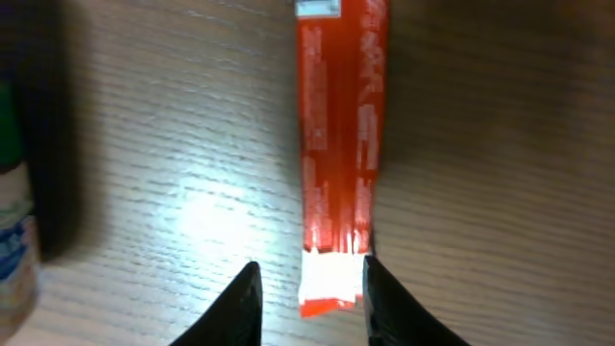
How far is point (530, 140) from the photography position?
119 mm

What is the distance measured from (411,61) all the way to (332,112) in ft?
0.115

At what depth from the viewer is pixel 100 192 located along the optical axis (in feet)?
0.410

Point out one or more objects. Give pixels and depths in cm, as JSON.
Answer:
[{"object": "long red packet", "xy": [336, 143], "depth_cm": 10.9}, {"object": "table", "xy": [173, 192], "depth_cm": 12.5}]

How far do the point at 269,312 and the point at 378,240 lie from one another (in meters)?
0.060

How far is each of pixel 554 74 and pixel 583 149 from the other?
3.3cm

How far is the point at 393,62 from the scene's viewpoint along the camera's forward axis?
0.110 metres

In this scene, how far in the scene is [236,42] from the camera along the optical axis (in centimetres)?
10.8

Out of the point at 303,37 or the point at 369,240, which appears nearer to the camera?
the point at 303,37

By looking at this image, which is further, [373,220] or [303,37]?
[373,220]

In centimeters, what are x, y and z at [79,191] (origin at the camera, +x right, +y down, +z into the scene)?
(-9.1, 0.8, 12.5)

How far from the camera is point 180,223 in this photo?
0.424 feet

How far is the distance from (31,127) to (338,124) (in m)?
0.116

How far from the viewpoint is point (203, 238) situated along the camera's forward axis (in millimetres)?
132

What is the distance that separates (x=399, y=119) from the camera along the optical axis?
0.117 metres

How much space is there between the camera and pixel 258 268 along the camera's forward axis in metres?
0.090

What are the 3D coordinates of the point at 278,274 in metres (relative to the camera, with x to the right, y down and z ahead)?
(-0.012, 0.045, 0.137)
